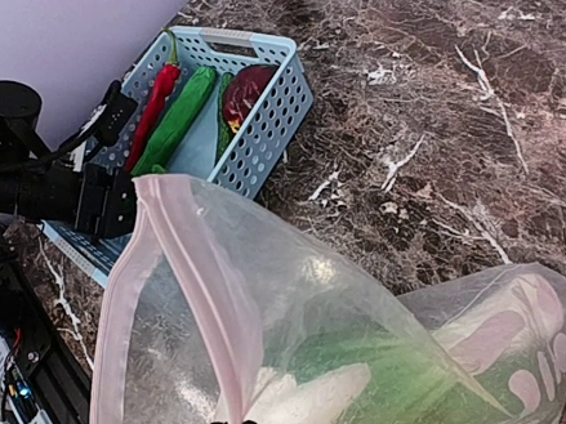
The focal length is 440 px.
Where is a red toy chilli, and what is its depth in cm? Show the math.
Position in the image: (168, 79)
Edge pixels: (142, 153), (176, 41)
Apparent size = √((176 − 142)² + (153 − 41)²) = 117 px
Physical size ≈ 14.7 cm
Distance from the camera = focal length × physical size / apparent size = 440 × 14.7 / 117 = 55.3 cm
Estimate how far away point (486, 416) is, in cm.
20.6
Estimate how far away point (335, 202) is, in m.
0.408
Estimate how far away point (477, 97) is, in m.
0.379
